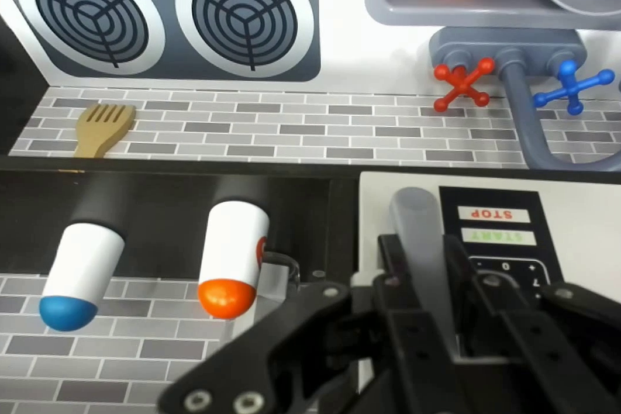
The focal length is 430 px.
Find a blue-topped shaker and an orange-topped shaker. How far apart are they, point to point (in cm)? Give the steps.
Blue-topped shaker: pixel (79, 278), depth ≈ 23.1 cm
Orange-topped shaker: pixel (231, 257), depth ≈ 21.3 cm
Difference across the image ≈ 8.7 cm
Depth difference = 23.1 - 21.3 = 1.8 cm
Straight-line distance = √(difference across the image² + depth difference²) = √(8.7² + 1.8²) = 8.9 cm
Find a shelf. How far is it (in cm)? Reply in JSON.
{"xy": [155, 222], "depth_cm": 24.6}
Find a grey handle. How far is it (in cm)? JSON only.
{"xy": [417, 216], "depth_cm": 17.1}
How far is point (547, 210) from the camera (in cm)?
20.2
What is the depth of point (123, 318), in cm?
29.0
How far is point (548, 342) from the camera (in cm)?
9.4
